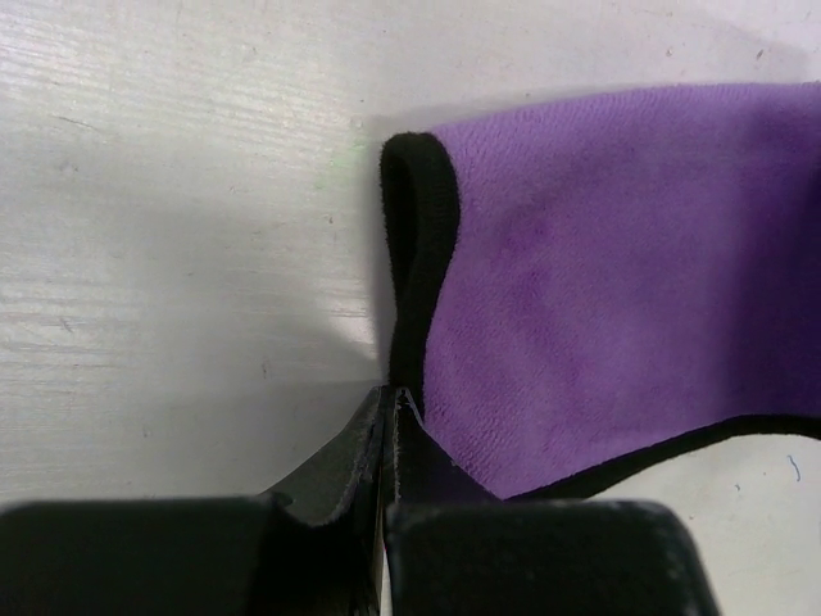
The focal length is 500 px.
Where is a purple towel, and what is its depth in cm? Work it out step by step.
Location: (606, 257)
Edges: (599, 95), (616, 480)
Size in pixels = sqrt((616 - 599)**2 + (480 - 95)**2) = 385 px
Physical size ~ 13.6 cm
Depth = focal length * physical size / size in pixels = 500 * 13.6 / 385 = 17.7 cm
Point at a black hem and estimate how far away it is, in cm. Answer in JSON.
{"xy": [420, 189], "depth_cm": 12.4}
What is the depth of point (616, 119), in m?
0.147
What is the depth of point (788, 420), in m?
0.203
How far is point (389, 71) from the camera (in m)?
0.128
